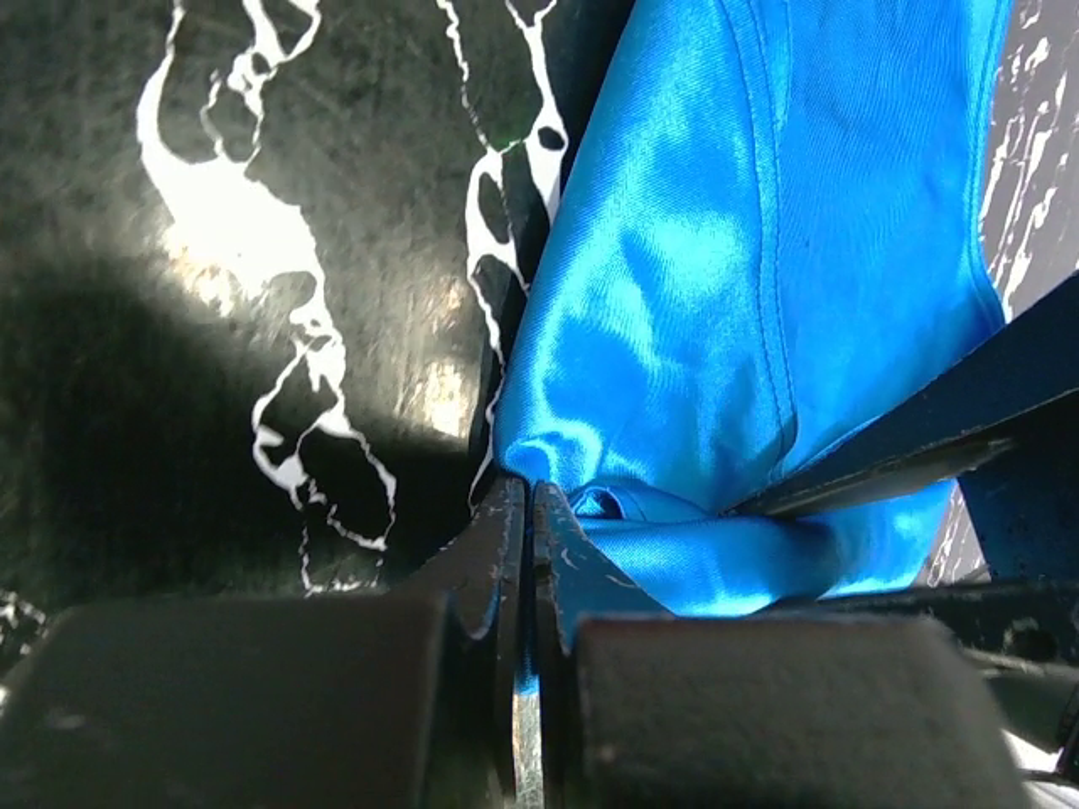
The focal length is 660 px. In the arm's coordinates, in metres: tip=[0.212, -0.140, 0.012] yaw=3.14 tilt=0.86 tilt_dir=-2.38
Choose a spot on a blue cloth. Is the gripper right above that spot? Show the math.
Blue cloth: at (762, 268)
Going straight down, the gripper lands at: (533, 495)
Offset right in the picture ≈ 0.084 m
Offset up in the picture ≈ 0.047 m
Picture right, in the arm's axes = (cos(yaw), sin(yaw)) = (cos(3.14), sin(3.14)) = (-1.000, 0.002)
Picture up, in the arm's axes = (-sin(yaw), cos(yaw)) = (-0.002, -1.000)
Move = offset right * picture right + offset up * picture up = 0.084 * (-1.000, 0.002) + 0.047 * (-0.002, -1.000) = (-0.084, -0.047) m
New position = tip + move = (0.212, -0.140) + (-0.084, -0.047) = (0.128, -0.187) m
Distance to move = sqrt((-0.084)^2 + (-0.047)^2) = 0.096 m
Lined up (within 0.02 m)? 0.096 >= 0.02, so no
